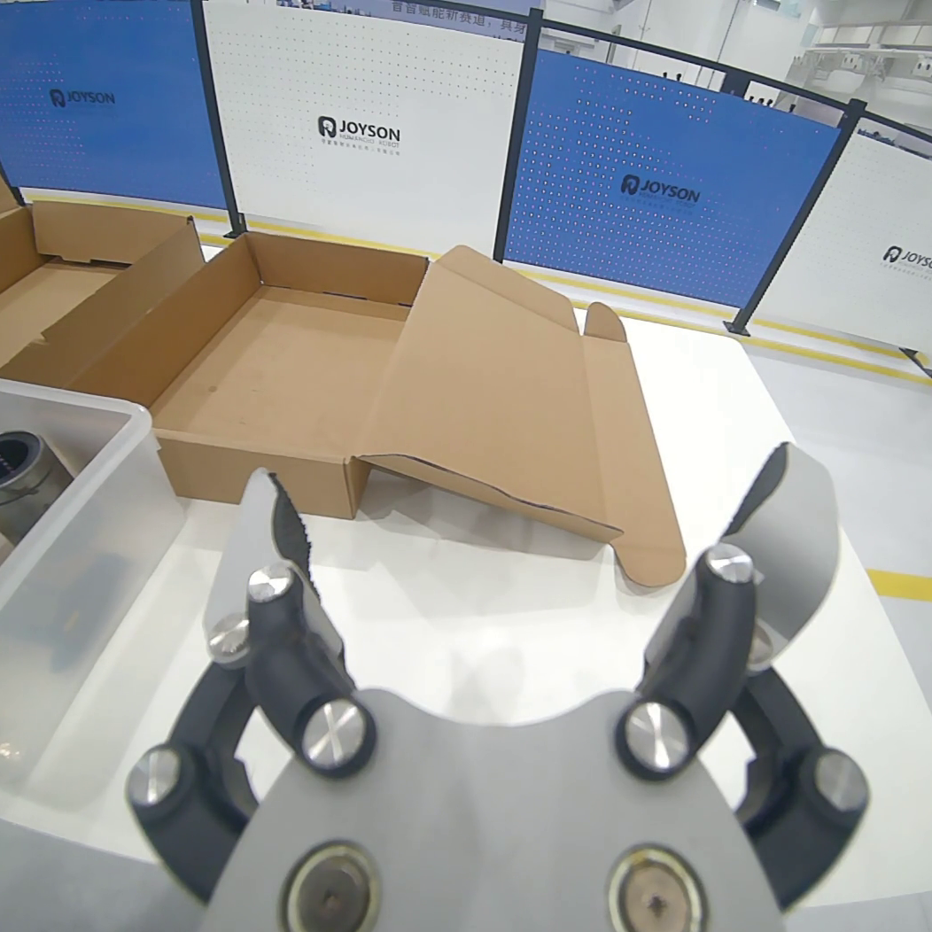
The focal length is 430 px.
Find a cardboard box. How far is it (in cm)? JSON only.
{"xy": [294, 359], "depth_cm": 42.7}
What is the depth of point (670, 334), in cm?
58.0
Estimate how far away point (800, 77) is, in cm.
223.4
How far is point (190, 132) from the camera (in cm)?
200.7
